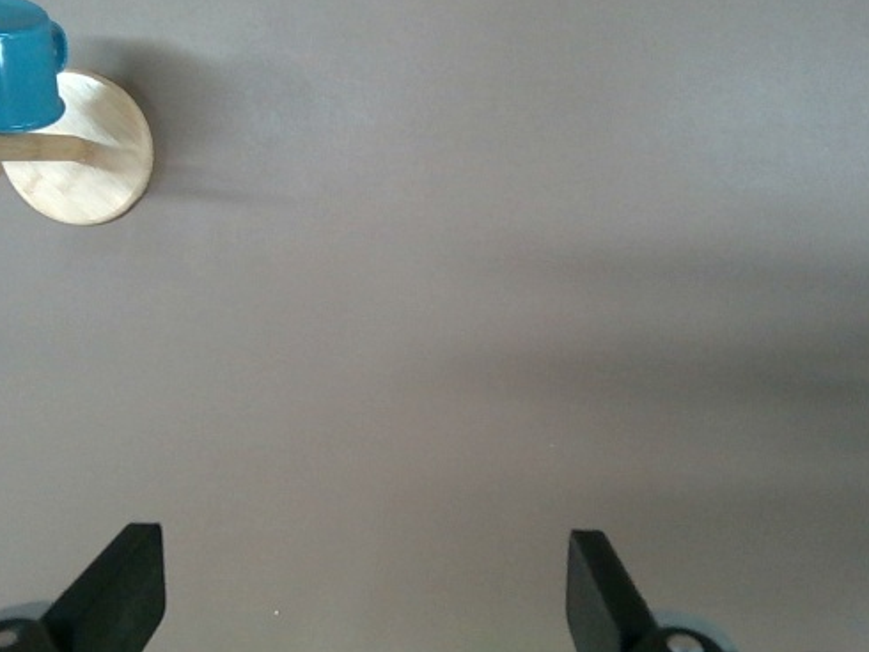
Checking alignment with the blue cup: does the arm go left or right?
left

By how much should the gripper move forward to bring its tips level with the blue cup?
28.9 cm

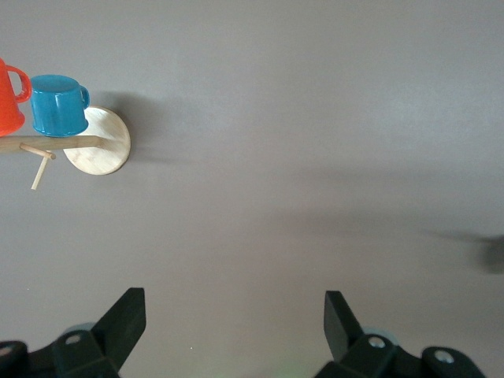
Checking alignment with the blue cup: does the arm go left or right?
left

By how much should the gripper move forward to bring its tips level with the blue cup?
28.1 cm

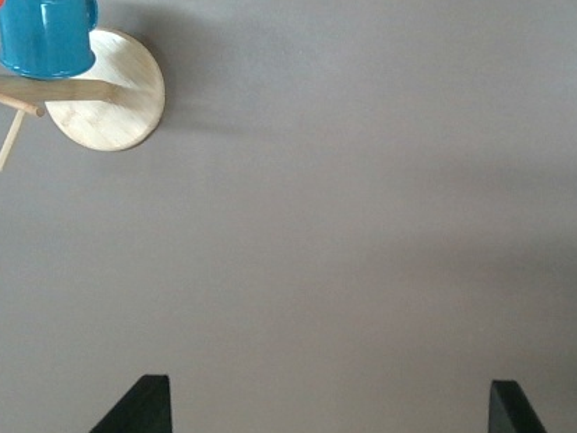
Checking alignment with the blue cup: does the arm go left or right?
left

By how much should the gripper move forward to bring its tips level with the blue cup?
28.3 cm

